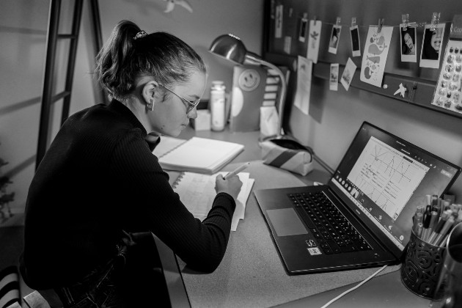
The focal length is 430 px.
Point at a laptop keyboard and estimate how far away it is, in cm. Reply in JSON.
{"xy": [328, 224], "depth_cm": 100.5}
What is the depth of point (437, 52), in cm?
91.2
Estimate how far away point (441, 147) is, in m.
0.956
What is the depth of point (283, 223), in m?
1.015
